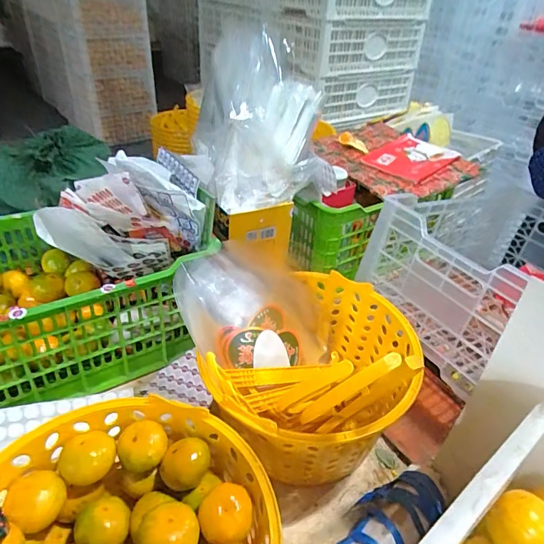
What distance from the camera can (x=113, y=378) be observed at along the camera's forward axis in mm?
805

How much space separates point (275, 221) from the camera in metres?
0.85

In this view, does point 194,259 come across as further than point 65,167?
No

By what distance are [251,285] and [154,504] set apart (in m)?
0.38

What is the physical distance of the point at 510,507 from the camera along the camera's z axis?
0.41 meters

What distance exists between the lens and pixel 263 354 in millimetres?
751

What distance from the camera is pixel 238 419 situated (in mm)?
553

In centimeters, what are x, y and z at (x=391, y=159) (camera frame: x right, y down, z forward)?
(33.0, -31.0, 115.2)

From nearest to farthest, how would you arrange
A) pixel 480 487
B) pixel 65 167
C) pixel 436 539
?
pixel 436 539 → pixel 480 487 → pixel 65 167

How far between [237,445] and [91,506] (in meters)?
0.19

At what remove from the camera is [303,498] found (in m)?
0.66

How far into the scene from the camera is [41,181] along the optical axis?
5.433 feet

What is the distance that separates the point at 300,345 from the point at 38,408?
47.9 cm

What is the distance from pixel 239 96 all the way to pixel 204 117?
0.236 feet

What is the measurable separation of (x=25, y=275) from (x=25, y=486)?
19.96 inches

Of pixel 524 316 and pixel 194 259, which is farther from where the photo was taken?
pixel 194 259

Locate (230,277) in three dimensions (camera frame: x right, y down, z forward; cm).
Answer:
(-7.3, 0.9, 73.8)

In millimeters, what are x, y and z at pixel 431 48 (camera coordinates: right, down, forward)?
(821, -1147, 2154)

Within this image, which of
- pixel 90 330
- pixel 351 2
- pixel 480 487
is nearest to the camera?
pixel 480 487

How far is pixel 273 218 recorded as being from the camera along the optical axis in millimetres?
841

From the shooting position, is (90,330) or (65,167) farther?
(65,167)

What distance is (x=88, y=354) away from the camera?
0.74 m

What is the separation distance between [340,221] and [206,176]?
12.31 inches
